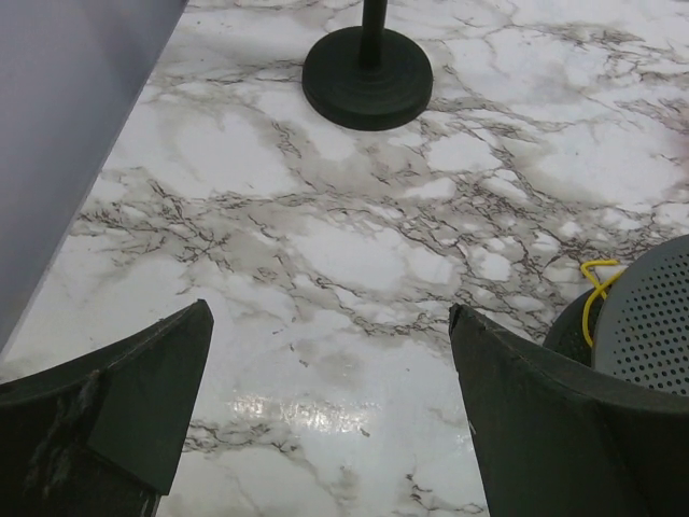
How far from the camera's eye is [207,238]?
289 millimetres

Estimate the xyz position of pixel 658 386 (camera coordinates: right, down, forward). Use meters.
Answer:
(0.146, 0.058, 0.196)

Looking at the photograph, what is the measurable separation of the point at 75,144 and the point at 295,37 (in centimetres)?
20.7

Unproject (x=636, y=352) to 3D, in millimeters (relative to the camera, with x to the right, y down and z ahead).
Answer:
(139, 43, 200)

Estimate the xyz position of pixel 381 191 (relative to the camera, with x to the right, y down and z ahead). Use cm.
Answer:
(2.5, -5.4, 31.2)

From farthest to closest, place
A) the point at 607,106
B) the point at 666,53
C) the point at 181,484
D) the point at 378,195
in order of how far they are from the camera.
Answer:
1. the point at 666,53
2. the point at 607,106
3. the point at 378,195
4. the point at 181,484

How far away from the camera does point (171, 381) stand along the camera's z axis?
11.7 centimetres

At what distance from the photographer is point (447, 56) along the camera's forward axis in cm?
38.0

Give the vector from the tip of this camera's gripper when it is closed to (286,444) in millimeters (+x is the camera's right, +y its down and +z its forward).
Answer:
(-28, 83, 87)

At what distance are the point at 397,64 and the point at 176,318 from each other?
301 millimetres

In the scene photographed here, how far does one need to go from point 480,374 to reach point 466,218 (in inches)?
8.02

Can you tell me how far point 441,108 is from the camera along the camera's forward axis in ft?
1.153

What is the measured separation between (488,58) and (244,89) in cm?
22.0

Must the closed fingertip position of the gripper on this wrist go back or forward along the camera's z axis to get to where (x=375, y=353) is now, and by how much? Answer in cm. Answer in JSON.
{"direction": "forward", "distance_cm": 11.1}

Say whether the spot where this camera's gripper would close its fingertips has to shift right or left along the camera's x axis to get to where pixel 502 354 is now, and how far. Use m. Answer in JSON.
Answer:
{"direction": "right", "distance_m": 0.044}

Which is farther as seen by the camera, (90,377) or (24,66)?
(24,66)

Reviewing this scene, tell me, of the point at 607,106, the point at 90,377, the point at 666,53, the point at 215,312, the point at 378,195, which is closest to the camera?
the point at 90,377

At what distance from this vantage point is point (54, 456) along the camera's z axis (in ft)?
0.234

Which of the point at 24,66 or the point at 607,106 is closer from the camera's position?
the point at 24,66

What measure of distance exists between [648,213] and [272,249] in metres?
0.281

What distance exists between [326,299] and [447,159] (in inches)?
5.84

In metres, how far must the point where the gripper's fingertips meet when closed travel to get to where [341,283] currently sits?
0.130

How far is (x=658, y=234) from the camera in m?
0.307

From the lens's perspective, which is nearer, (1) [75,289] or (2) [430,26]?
(1) [75,289]

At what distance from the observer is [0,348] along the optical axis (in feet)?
0.838

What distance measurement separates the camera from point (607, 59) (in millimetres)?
388

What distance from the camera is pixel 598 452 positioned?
0.207ft
